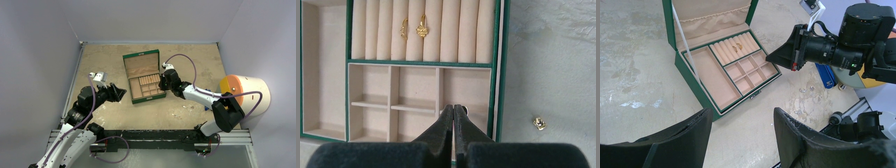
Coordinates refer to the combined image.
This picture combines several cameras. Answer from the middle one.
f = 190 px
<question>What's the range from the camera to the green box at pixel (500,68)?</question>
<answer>approximately 15.2 centimeters</answer>
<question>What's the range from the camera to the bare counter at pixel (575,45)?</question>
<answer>approximately 18.5 centimeters</answer>
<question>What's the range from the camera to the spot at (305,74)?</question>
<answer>approximately 22.2 centimeters</answer>
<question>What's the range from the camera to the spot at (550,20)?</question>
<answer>approximately 19.1 centimeters</answer>
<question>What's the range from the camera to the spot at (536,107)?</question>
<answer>approximately 19.9 centimeters</answer>
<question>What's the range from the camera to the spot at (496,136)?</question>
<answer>approximately 15.5 centimeters</answer>
